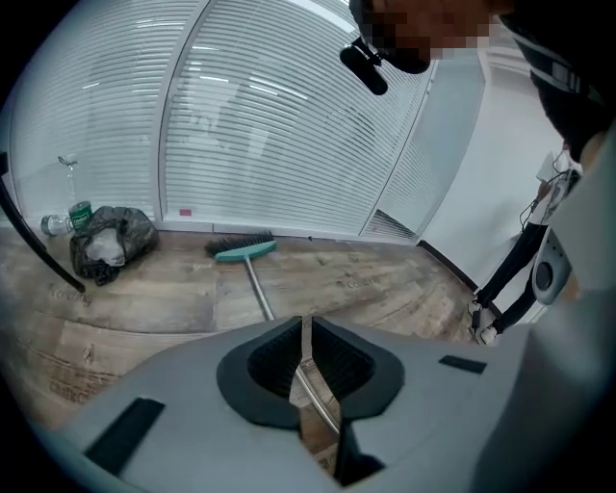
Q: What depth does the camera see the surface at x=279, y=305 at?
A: 38.5 cm
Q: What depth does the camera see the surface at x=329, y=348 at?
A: 8.0 cm
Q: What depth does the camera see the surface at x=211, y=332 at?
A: 26.0 cm
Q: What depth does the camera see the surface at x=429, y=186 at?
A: 95.9 cm
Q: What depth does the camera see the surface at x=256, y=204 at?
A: 58.4 cm
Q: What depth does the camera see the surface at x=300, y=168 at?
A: 56.2 cm
